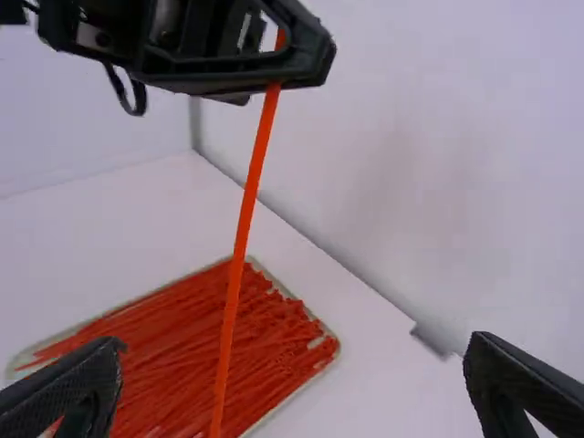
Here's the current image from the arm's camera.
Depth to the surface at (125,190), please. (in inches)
It's about 30.6 in away.
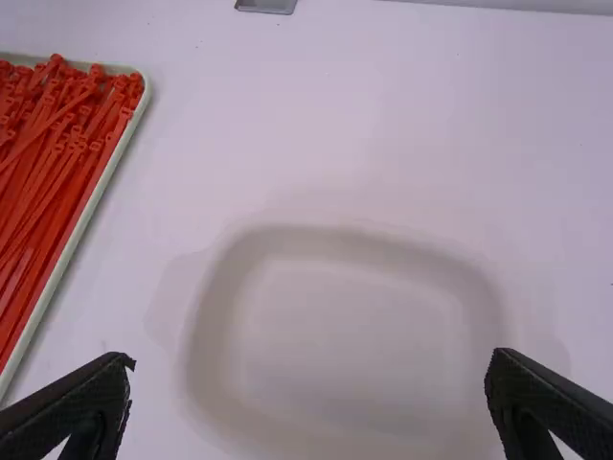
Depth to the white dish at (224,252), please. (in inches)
It's about 9.9 in away.
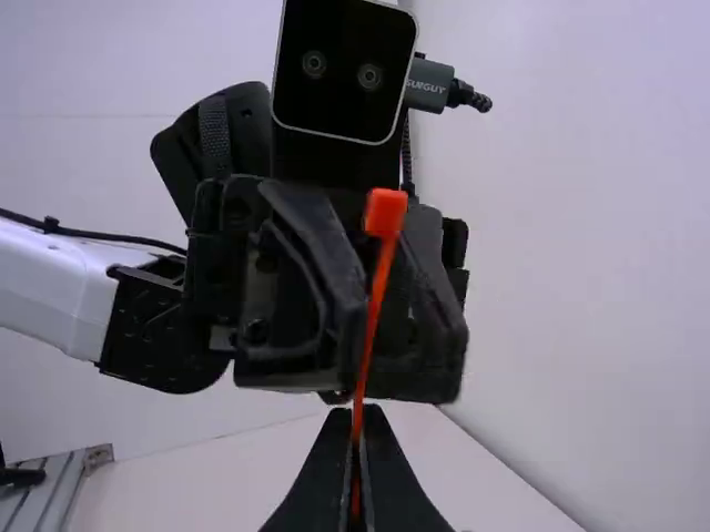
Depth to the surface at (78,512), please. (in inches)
It's about 25.8 in away.
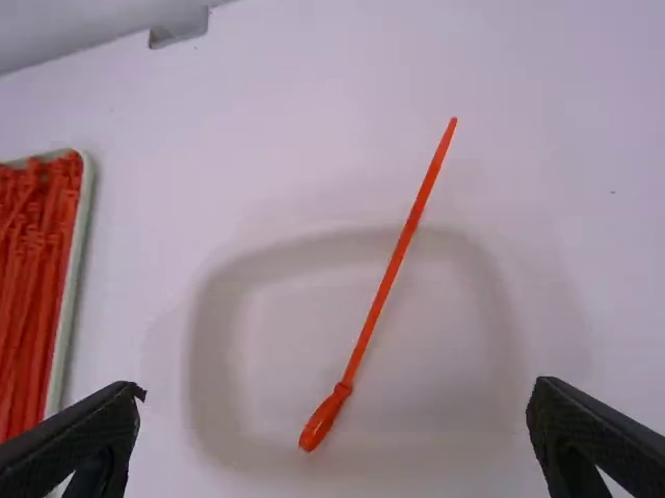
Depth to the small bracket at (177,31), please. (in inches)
It's about 15.7 in away.
